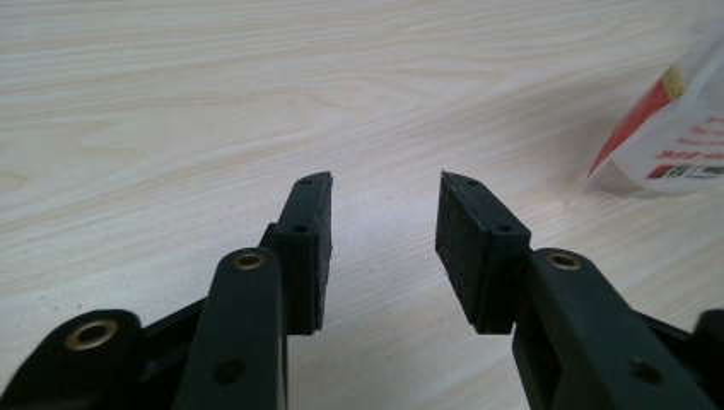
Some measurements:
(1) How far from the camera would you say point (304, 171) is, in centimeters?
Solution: 15.9 cm.
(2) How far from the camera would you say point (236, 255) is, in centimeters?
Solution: 7.5 cm.
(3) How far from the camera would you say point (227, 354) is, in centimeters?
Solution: 5.2 cm.
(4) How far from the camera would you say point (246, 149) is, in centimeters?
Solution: 16.0 cm.
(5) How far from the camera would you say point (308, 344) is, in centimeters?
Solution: 12.0 cm.
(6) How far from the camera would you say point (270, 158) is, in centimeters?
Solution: 15.9 cm.
